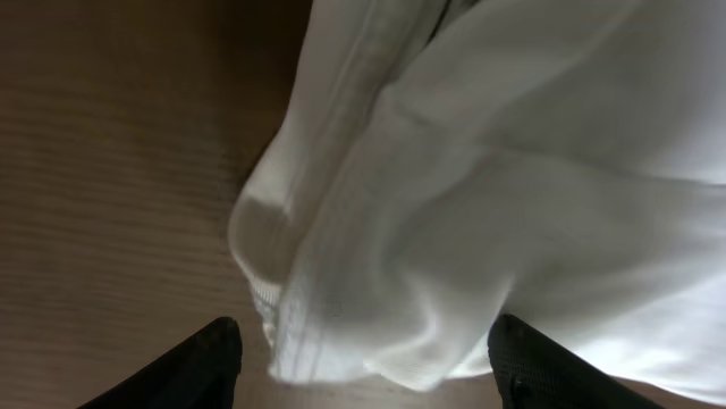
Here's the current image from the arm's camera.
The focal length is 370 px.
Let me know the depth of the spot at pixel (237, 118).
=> I'd estimate 9 cm.
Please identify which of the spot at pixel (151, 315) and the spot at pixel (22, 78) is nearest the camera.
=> Looks like the spot at pixel (22, 78).
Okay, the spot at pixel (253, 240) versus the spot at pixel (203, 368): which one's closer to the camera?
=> The spot at pixel (203, 368) is closest.
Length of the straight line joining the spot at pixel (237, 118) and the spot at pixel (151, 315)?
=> approx 7 cm
